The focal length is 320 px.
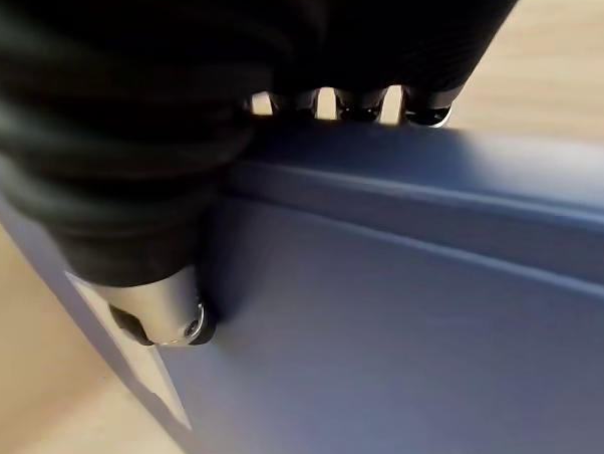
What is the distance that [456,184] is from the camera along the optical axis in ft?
0.168

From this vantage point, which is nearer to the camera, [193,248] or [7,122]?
[7,122]

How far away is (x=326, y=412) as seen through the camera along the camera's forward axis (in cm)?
9.9

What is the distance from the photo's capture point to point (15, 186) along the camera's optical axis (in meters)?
0.059

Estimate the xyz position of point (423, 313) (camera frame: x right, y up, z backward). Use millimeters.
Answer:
(24, -17, -62)

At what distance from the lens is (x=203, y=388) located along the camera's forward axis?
0.458 feet

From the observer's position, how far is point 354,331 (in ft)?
0.244

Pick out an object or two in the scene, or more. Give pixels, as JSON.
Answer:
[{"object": "blue folder", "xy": [408, 322]}]

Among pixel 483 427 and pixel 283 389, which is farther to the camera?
pixel 283 389

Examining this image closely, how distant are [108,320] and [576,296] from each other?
0.159m

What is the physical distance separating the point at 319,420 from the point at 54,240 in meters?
0.094

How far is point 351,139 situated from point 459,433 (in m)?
0.074

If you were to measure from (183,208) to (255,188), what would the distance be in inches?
0.62

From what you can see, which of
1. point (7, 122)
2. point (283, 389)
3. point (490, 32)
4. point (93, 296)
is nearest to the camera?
point (7, 122)

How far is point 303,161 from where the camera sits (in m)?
0.063

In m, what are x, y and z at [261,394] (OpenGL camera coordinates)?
(-0.015, -0.062, -0.114)

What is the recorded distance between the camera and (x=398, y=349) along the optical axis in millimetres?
70

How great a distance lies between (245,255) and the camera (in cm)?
8.1
